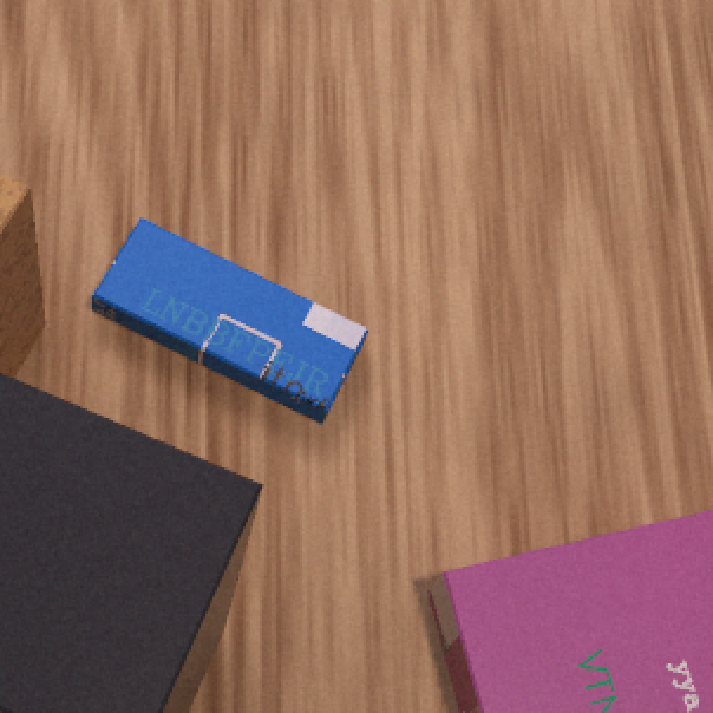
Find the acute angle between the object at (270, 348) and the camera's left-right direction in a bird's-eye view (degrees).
25 degrees

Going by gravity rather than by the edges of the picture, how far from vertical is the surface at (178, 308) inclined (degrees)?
90 degrees

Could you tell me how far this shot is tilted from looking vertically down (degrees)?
22 degrees

